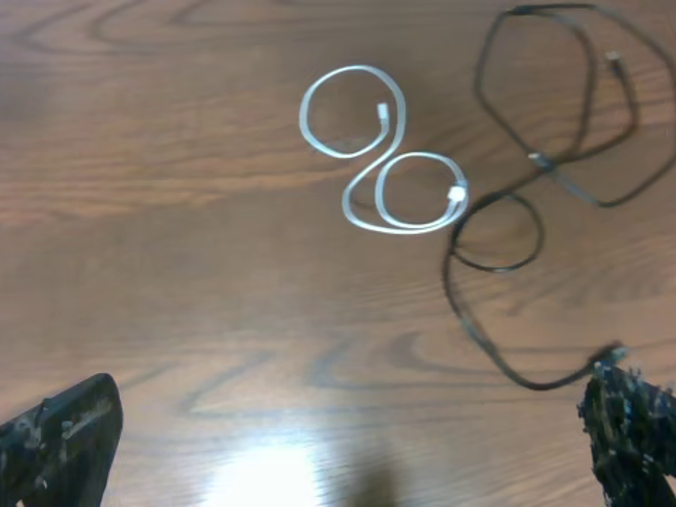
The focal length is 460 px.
depth to the spot at pixel (49, 414)	7.7 centimetres
nearer item, the spot at pixel (11, 64) vs the spot at pixel (637, 321)	the spot at pixel (637, 321)
the spot at pixel (117, 221) depth from viewpoint	52.7 centimetres
range the spot at pixel (340, 119) to the spot at pixel (117, 221)	28.5 centimetres
the spot at pixel (495, 340) camera distance	48.8 centimetres
depth to the spot at pixel (340, 119)	54.5 centimetres
